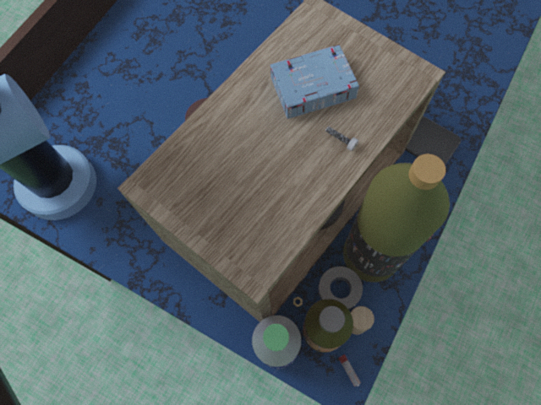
Q1. closer to camera: the bolt at [343, 138] or point [72, 292]?
A1. the bolt at [343, 138]

Q2. closer to camera: point [485, 161] or the bottle at [276, 341]?
A2. the bottle at [276, 341]

Q3. closer to camera: point [279, 369] or the box at [314, 81]?
A3. the box at [314, 81]

